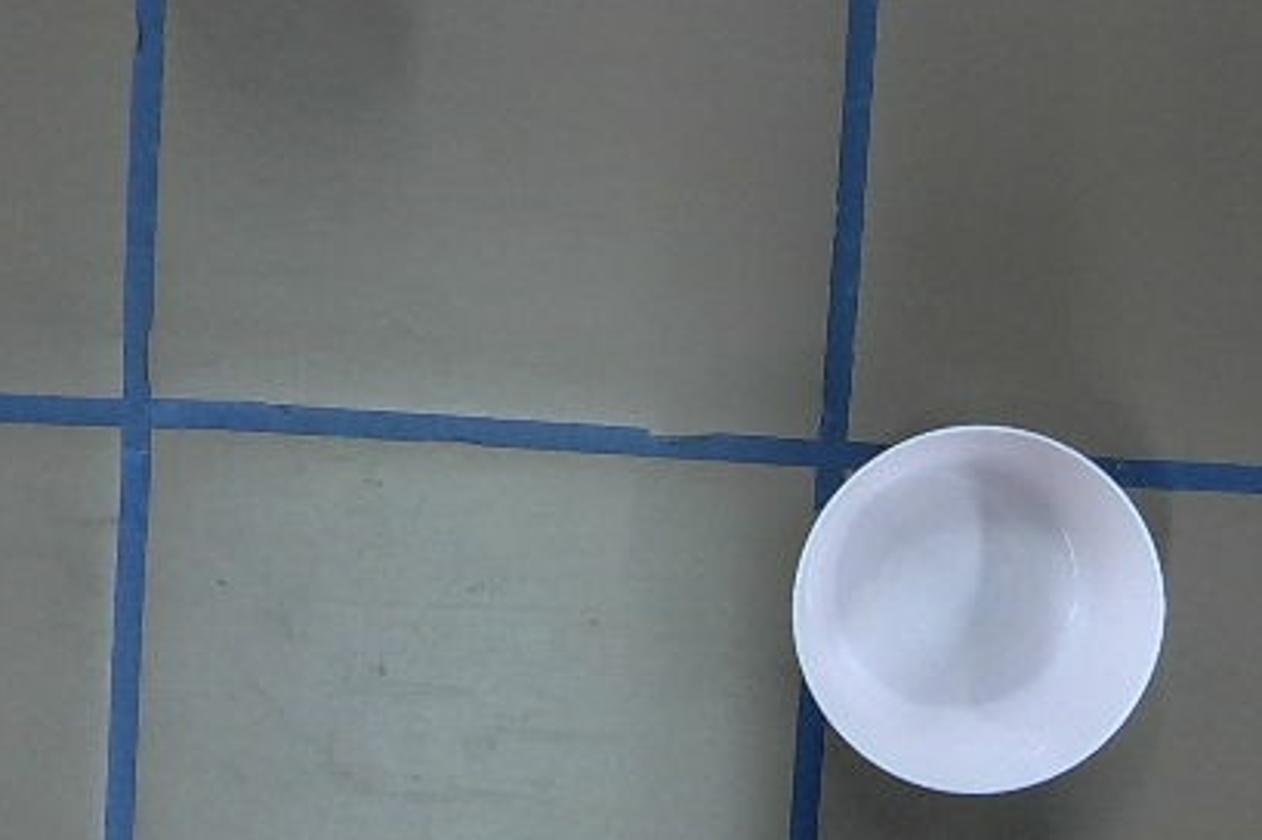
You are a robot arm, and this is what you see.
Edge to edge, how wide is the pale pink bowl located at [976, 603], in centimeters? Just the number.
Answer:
11.9
